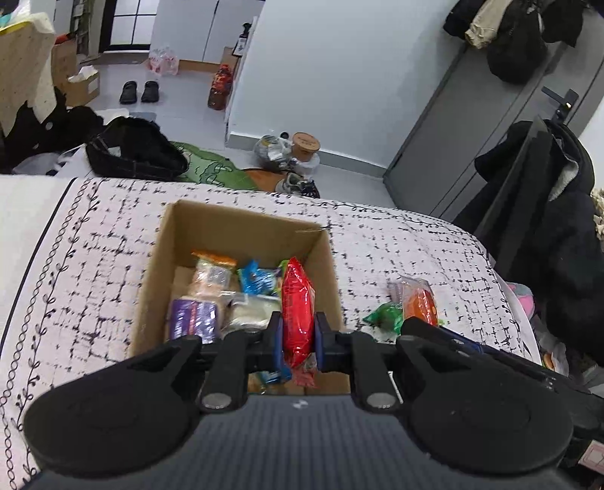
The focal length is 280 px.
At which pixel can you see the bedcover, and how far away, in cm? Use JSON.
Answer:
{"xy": [396, 256], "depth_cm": 42.4}

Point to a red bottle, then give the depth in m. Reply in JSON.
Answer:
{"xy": [221, 88], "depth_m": 1.350}

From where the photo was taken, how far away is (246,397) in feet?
0.206

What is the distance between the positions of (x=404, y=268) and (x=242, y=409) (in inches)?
15.71

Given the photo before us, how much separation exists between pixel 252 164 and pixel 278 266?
1046 millimetres

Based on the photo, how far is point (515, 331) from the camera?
359 millimetres

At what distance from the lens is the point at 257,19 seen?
2.899 feet

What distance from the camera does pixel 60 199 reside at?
0.282m

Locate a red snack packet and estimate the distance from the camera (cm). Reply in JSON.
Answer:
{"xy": [298, 301], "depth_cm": 13.9}

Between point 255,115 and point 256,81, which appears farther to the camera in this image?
point 255,115

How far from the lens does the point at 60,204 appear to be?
0.916ft

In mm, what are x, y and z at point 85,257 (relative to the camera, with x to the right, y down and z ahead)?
(-249, 7, 258)

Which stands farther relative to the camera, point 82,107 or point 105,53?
point 105,53

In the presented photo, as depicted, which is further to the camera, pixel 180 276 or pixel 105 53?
pixel 105 53

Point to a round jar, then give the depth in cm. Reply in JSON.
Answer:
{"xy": [306, 145], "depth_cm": 119.7}

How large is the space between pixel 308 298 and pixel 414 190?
4.496 ft

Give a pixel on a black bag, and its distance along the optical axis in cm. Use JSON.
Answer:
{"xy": [136, 150], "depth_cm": 78.0}

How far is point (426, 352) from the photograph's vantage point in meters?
0.084

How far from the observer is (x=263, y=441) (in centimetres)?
4.6

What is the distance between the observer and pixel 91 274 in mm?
249

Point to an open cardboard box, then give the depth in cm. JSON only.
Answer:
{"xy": [242, 222], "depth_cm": 26.1}

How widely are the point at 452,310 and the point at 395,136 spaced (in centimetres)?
125.8

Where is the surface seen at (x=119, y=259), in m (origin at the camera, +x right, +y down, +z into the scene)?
(-0.205, 0.009, 0.273)
